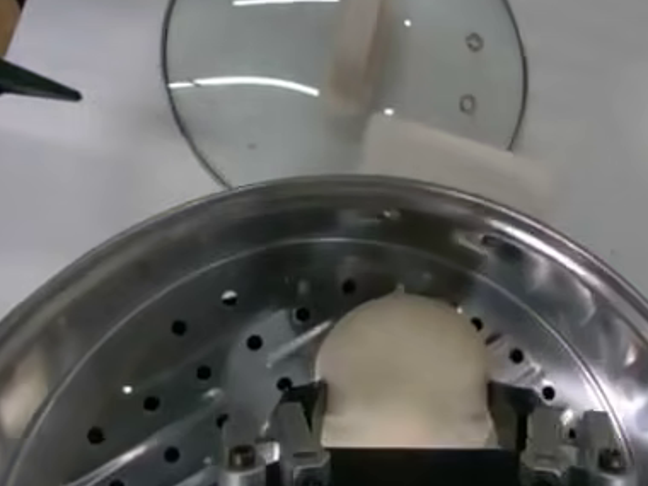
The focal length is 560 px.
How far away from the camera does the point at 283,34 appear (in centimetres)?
44.0

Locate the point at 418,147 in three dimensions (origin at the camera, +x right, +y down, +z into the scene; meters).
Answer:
(0.072, -0.072, 0.418)

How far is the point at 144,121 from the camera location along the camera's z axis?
1.395ft

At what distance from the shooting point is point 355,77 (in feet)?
1.24

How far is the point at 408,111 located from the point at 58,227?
264 mm

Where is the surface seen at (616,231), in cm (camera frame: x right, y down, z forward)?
(23.2, -1.0, 42.0)

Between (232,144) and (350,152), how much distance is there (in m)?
0.09

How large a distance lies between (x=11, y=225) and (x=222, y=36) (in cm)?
20.2

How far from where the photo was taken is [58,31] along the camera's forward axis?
43.8cm

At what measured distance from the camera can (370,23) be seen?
0.37 meters

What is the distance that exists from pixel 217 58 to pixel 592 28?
31.1cm

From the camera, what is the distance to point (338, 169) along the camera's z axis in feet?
1.36

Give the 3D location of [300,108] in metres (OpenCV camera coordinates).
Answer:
(-0.016, -0.100, 0.426)

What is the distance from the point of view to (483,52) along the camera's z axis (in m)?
0.44

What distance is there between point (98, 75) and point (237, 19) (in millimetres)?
111

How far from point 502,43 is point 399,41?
0.09 m

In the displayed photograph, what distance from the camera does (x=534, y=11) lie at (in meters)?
0.46

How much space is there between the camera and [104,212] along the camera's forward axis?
1.338 ft
